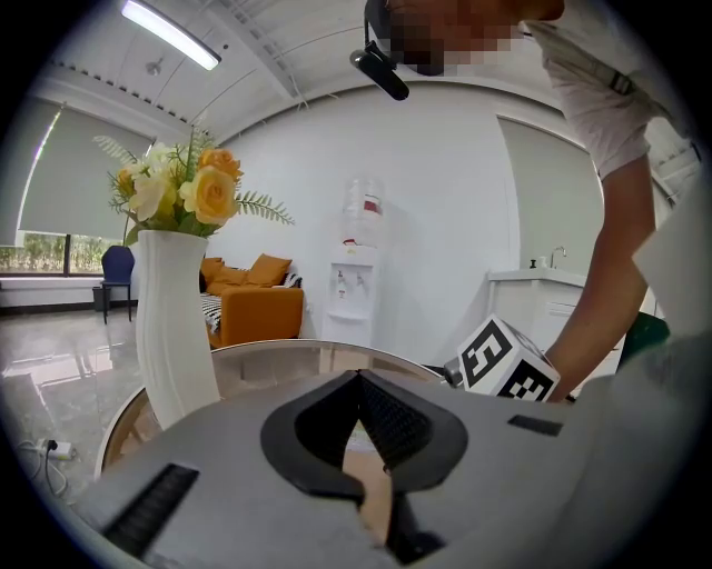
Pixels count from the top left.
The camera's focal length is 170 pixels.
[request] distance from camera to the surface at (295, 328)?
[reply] About 1.336 m.
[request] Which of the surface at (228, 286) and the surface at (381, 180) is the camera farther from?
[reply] The surface at (228, 286).
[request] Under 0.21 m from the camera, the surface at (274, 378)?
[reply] No.
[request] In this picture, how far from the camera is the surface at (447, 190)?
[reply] About 1.072 m.
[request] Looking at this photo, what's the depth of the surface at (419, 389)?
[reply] About 0.073 m.
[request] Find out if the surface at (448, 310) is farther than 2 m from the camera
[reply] No.
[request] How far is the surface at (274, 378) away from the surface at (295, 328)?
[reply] About 0.976 m.
